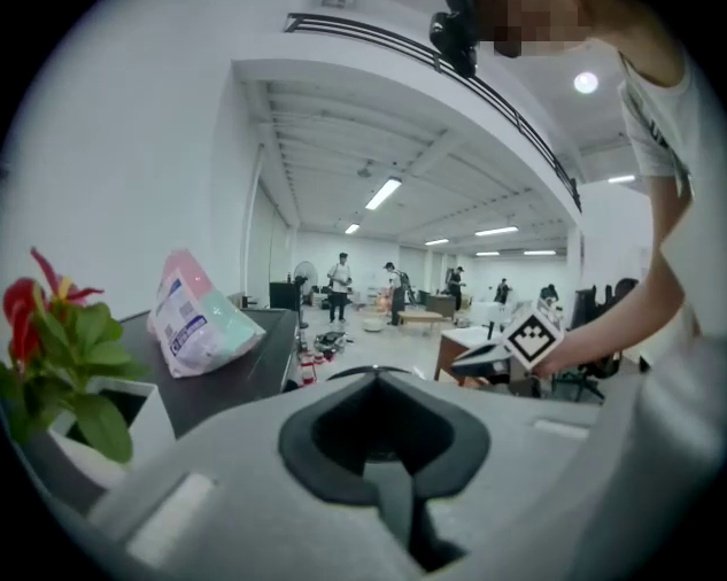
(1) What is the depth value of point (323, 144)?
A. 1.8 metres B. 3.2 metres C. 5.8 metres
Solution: A
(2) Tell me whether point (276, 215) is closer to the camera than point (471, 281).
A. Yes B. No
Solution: A
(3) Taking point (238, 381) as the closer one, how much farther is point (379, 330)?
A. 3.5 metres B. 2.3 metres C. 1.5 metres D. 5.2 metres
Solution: A
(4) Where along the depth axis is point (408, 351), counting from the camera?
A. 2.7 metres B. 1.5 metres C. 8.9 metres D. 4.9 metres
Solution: A
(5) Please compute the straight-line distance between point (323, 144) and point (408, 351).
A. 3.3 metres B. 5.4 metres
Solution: A
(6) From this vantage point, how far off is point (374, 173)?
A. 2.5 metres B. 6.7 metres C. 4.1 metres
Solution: A
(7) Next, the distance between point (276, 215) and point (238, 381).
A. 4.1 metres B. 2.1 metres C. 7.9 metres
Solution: A
